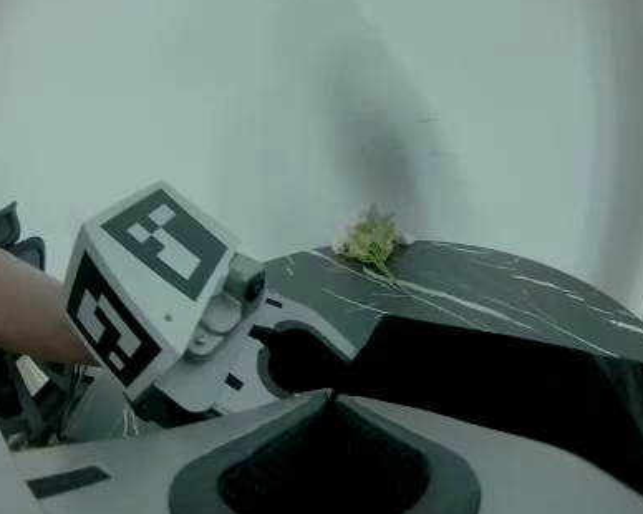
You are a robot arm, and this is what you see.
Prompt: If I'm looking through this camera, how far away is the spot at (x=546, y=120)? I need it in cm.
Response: 45.0 centimetres

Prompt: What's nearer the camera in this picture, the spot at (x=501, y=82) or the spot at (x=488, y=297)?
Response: The spot at (x=488, y=297)

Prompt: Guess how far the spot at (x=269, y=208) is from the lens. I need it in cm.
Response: 62.8 centimetres

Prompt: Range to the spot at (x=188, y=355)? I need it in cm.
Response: 10.8 centimetres

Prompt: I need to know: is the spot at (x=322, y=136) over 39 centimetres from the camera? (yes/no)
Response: Yes

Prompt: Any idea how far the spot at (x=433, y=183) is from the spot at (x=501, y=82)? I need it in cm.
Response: 30.4 centimetres

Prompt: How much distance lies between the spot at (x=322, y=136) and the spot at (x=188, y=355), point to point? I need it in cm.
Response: 56.1 centimetres

